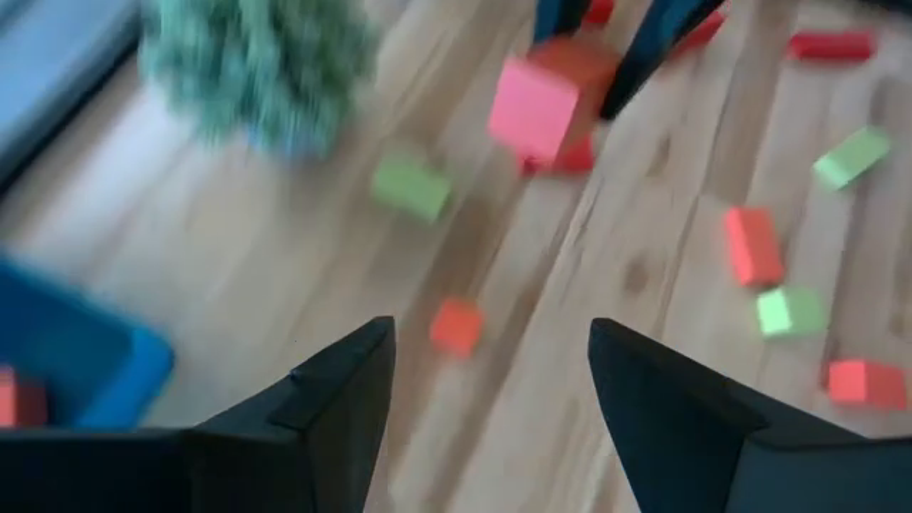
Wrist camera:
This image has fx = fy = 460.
**Question:** Suppose the picture is rotated 270 degrees clockwise. Is the red block at x=865, y=382 then in the bottom or top half?
(A) top
(B) bottom
**Answer:** (A) top

**Question:** For a grab at the centre of this view, which way would the grab be too far relative to the orange-red block at x=755, y=255, left or right?
(A) left
(B) right
**Answer:** (A) left

